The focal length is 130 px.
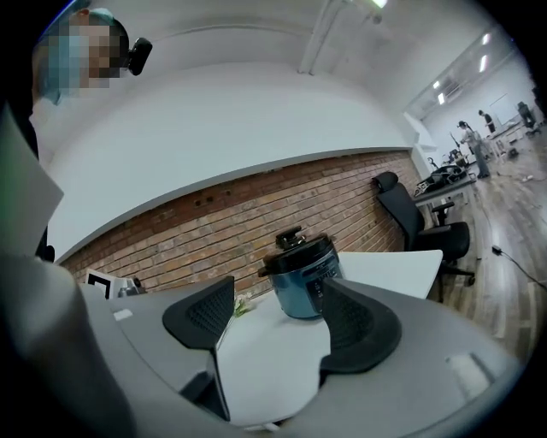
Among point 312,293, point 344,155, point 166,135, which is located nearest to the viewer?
point 312,293

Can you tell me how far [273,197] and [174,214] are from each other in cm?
61.6

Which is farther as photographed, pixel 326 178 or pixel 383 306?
pixel 326 178

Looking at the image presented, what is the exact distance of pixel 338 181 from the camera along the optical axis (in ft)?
3.100

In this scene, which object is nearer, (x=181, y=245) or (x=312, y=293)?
(x=312, y=293)

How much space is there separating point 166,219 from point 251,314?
70.1cm

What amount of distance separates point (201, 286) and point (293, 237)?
0.387m

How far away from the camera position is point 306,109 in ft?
2.950

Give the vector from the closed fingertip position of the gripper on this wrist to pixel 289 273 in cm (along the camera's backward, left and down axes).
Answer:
(-21.7, -4.2, 9.4)

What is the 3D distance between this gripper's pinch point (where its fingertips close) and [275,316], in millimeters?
433

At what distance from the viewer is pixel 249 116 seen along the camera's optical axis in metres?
0.750

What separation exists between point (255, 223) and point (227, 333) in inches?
21.54

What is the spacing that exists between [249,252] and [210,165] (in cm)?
52.2

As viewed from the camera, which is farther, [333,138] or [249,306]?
[333,138]

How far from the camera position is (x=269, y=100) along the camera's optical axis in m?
0.834

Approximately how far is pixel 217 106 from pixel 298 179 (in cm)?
80.6

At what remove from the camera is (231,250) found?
68.1 cm

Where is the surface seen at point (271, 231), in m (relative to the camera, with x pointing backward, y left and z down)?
(-0.751, 0.026, 0.082)

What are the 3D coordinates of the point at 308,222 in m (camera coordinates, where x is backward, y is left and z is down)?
(-0.812, -0.212, 0.035)

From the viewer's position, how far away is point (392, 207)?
852 mm

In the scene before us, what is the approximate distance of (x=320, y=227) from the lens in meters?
0.822

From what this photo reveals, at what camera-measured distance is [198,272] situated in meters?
0.617

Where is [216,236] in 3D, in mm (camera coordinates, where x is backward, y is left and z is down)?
(-681, 331, 107)

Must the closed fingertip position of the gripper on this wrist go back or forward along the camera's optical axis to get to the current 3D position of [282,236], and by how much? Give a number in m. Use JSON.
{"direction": "forward", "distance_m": 0.333}

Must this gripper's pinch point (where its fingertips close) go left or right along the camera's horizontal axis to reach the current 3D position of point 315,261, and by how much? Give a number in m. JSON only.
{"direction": "right", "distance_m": 0.109}

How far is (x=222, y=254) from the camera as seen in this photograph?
0.667 m

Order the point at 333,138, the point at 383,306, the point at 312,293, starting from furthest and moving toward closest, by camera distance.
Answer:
the point at 333,138, the point at 312,293, the point at 383,306
